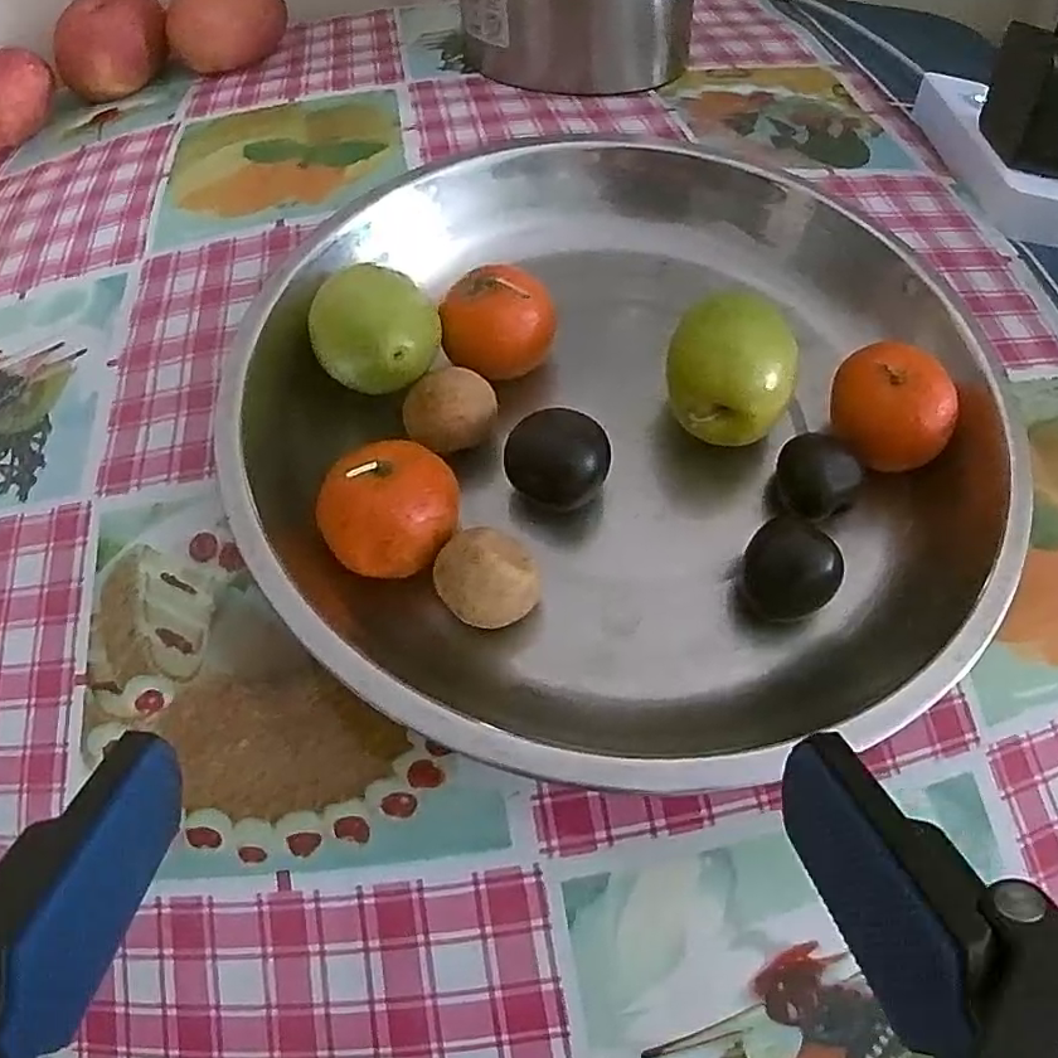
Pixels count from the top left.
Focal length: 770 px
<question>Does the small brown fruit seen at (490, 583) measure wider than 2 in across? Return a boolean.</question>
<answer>False</answer>
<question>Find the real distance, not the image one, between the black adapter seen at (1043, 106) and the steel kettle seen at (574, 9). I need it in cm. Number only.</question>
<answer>22.3</answer>
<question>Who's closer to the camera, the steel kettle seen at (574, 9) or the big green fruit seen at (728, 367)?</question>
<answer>big green fruit</answer>
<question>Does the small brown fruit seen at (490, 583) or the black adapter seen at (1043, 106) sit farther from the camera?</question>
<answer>black adapter</answer>
